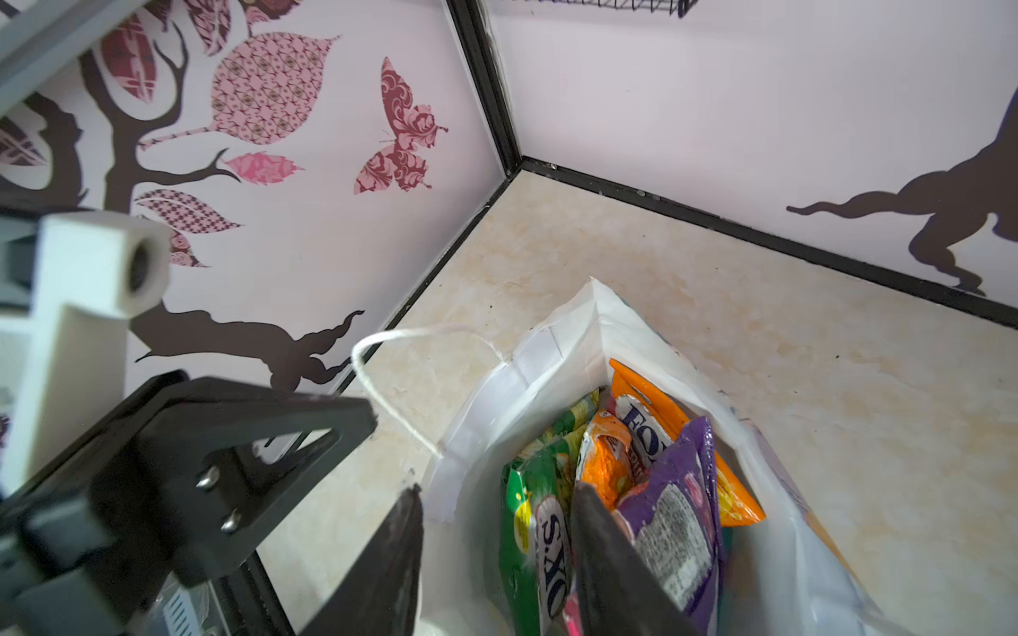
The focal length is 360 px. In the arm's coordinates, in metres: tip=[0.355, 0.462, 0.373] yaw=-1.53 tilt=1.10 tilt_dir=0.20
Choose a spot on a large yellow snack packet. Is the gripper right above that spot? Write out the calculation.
Large yellow snack packet: at (648, 412)
Spot straight below the gripper: (596, 551)
Gap right in the image ~ 0.066 m
Gap up in the image ~ 0.082 m
Image right, in the arm's axes = (cos(yaw), sin(yaw)) = (cos(-1.53), sin(-1.53)) = (0.041, -0.999)
Image up, in the arm's axes = (-sin(yaw), cos(yaw)) = (0.999, 0.041)
Move = gap right * image right + gap up * image up = 0.066 * (0.041, -0.999) + 0.082 * (0.999, 0.041) = (0.085, -0.063) m
Target = tip + move = (0.355, 0.462) + (0.085, -0.063) = (0.440, 0.399) m
Length of the move = sqrt(0.085**2 + (-0.063)**2) = 0.106 m
Lined up (within 0.02 m)? 0.106 >= 0.02, so no
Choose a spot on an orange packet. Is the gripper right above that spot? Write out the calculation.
Orange packet: at (602, 469)
Spot straight below the gripper: (596, 551)
Gap right in the image ~ 0.025 m
Gap up in the image ~ 0.034 m
Image right, in the arm's axes = (cos(yaw), sin(yaw)) = (cos(-1.53), sin(-1.53)) = (0.041, -0.999)
Image up, in the arm's axes = (-sin(yaw), cos(yaw)) = (0.999, 0.041)
Move = gap right * image right + gap up * image up = 0.025 * (0.041, -0.999) + 0.034 * (0.999, 0.041) = (0.035, -0.024) m
Target = tip + move = (0.355, 0.462) + (0.035, -0.024) = (0.390, 0.438) m
Length of the move = sqrt(0.035**2 + (-0.024)**2) = 0.042 m
Lined up (within 0.02 m)? 0.042 >= 0.02, so no
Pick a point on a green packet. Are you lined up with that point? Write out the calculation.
Green packet: at (535, 557)
Spot straight below the gripper: (596, 551)
Gap right in the image ~ -0.023 m
Gap up in the image ~ -0.007 m
Image right, in the arm's axes = (cos(yaw), sin(yaw)) = (cos(-1.53), sin(-1.53)) = (0.041, -0.999)
Image up, in the arm's axes = (-sin(yaw), cos(yaw)) = (0.999, 0.041)
Move = gap right * image right + gap up * image up = -0.023 * (0.041, -0.999) + (-0.007) * (0.999, 0.041) = (-0.008, 0.023) m
Target = tip + move = (0.355, 0.462) + (-0.008, 0.023) = (0.347, 0.485) m
Length of the move = sqrt((-0.008)**2 + 0.023**2) = 0.024 m
Lined up (within 0.02 m)? 0.024 >= 0.02, so no
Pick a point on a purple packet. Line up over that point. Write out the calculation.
Purple packet: at (666, 513)
Spot straight below the gripper: (596, 551)
Gap right in the image ~ 0.055 m
Gap up in the image ~ 0.010 m
Image right, in the arm's axes = (cos(yaw), sin(yaw)) = (cos(-1.53), sin(-1.53)) = (0.041, -0.999)
Image up, in the arm's axes = (-sin(yaw), cos(yaw)) = (0.999, 0.041)
Move = gap right * image right + gap up * image up = 0.055 * (0.041, -0.999) + 0.010 * (0.999, 0.041) = (0.012, -0.055) m
Target = tip + move = (0.355, 0.462) + (0.012, -0.055) = (0.367, 0.407) m
Length of the move = sqrt(0.012**2 + (-0.055)**2) = 0.056 m
Lined up already (within 0.02 m)? 0.056 >= 0.02, so no
